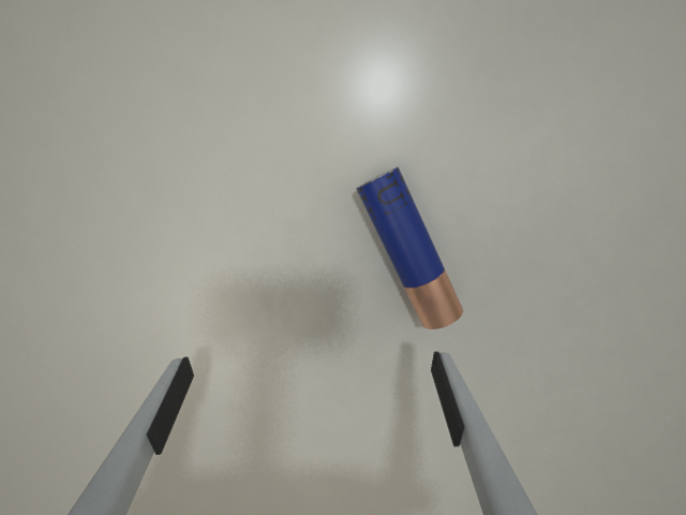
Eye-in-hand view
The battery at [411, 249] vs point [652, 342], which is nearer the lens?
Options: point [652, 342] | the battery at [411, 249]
the battery at [411, 249]
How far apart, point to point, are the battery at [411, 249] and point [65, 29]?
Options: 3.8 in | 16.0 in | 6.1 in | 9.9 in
6.1 in
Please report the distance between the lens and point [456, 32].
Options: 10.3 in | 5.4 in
5.4 in
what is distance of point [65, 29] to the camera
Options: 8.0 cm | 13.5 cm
13.5 cm
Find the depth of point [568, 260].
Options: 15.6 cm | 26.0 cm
15.6 cm
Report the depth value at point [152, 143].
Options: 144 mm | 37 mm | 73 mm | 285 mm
144 mm
